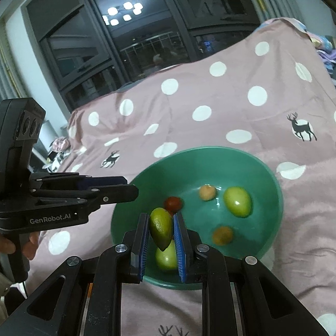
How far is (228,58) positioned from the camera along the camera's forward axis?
0.46m

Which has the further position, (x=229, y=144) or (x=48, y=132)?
(x=48, y=132)

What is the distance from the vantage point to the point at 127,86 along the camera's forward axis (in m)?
0.67

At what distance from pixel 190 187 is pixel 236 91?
394mm

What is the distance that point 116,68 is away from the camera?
1.05 m

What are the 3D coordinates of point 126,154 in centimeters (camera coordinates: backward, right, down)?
(-50.9, -13.4, -4.6)

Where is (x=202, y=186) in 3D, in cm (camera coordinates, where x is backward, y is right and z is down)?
(-26.0, 5.7, 3.1)

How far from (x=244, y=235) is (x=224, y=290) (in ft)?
0.54

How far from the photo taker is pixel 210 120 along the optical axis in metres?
0.48

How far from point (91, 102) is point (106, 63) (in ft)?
2.12

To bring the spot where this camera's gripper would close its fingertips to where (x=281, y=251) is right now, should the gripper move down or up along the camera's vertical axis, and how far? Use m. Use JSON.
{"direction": "down", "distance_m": 0.061}

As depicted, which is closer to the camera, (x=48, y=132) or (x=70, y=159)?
(x=70, y=159)

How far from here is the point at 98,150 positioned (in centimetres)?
63.3

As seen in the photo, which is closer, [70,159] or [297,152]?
[297,152]

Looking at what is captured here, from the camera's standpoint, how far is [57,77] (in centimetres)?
106.9

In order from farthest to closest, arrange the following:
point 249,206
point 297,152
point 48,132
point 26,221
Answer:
point 48,132, point 297,152, point 249,206, point 26,221

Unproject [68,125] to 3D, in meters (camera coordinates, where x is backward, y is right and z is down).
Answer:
(-0.710, -0.528, -0.237)

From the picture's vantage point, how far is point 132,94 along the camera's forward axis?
0.61 m

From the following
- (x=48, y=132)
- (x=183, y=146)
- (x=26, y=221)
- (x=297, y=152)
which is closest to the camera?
(x=26, y=221)

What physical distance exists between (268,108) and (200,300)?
500 millimetres

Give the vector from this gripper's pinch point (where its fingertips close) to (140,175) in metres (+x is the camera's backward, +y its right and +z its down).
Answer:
(-0.120, -0.037, -0.032)

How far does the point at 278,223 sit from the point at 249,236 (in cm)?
8.0

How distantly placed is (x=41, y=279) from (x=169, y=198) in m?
0.33

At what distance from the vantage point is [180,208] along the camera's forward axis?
0.841 feet

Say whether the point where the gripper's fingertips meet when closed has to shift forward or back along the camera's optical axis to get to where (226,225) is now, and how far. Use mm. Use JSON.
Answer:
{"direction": "forward", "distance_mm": 82}

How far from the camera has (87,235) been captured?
10.98 inches

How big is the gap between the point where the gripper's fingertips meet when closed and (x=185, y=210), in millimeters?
135
